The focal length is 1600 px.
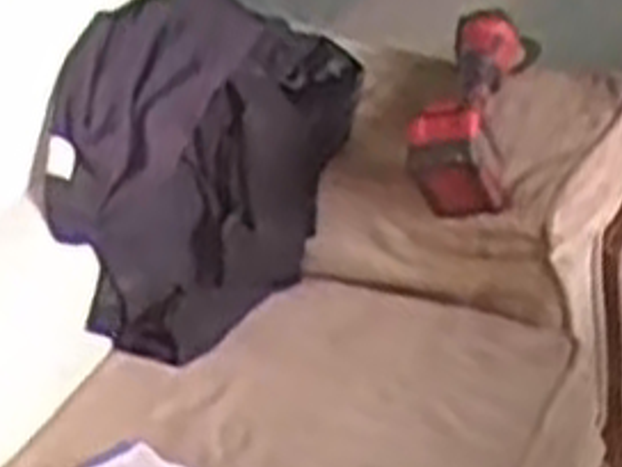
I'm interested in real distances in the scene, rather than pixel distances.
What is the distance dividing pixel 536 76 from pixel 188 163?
1.399 ft

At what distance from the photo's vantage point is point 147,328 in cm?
180.1

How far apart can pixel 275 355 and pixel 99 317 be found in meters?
0.20

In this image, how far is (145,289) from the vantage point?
1.80 metres

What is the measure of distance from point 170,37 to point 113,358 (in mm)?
390

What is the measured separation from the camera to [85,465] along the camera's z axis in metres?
1.66

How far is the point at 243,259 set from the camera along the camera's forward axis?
72.17 inches

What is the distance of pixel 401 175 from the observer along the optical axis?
1761 millimetres

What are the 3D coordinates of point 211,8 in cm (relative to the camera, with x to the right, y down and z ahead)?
(-11.9, -27.1, 194.2)

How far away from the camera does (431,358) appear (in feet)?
5.48

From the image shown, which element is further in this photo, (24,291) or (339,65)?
(339,65)

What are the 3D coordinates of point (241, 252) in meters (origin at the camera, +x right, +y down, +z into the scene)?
(-0.079, 0.022, 1.834)

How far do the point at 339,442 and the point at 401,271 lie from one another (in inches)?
10.88

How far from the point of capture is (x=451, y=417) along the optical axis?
1.62 m

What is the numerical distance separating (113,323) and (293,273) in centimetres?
21.1

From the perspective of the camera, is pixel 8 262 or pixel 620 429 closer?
pixel 8 262

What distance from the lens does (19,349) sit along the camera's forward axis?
1732mm

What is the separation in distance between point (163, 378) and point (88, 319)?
0.10m

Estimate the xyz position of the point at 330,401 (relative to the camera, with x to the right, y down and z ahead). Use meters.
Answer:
(0.020, 0.170, 1.619)

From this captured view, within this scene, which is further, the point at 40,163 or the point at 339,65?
the point at 339,65

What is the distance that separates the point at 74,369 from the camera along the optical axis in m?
1.76
